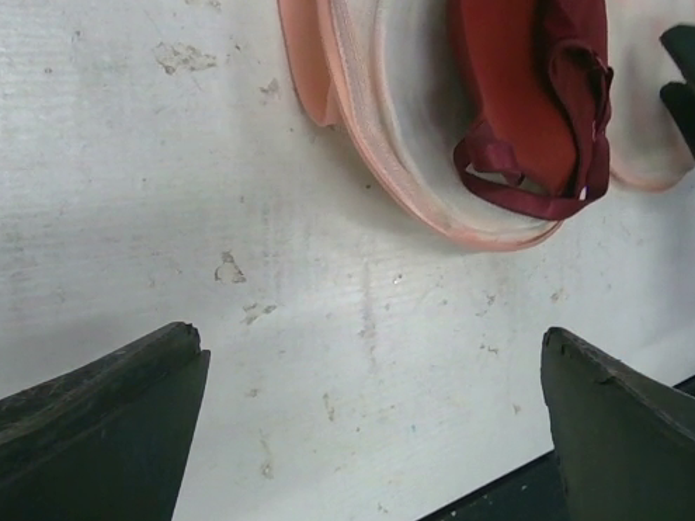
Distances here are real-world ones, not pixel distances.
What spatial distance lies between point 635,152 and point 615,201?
0.04 meters

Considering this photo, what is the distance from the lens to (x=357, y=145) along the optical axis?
0.23 metres

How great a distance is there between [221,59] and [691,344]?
1.352 ft

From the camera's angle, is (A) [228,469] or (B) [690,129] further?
(B) [690,129]

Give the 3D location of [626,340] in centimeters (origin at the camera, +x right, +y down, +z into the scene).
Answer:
(19.2, 5.5, 40.3)

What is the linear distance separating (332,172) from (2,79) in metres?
0.12

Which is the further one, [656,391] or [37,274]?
[37,274]

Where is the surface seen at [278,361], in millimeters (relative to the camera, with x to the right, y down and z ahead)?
(-28, 43, 257)

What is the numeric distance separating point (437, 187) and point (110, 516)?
0.18 metres

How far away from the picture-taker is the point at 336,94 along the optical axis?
0.23 meters

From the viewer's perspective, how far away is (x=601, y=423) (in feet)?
0.33

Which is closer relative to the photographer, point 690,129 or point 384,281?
point 384,281

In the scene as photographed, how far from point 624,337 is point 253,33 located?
31.1 centimetres

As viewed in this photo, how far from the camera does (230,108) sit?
0.23 m

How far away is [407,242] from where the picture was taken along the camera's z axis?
0.29 m

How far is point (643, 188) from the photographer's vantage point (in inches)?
15.41

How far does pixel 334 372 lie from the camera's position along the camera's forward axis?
27.4 centimetres

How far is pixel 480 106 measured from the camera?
0.24 meters

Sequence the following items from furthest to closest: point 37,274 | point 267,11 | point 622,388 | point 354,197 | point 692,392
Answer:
point 692,392 → point 354,197 → point 267,11 → point 37,274 → point 622,388

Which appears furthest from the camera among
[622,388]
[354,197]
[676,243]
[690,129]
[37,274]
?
[676,243]

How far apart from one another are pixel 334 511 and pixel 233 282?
0.12 metres

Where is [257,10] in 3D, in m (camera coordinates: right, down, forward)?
(-0.034, -0.096, 0.236)

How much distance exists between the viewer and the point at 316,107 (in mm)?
250
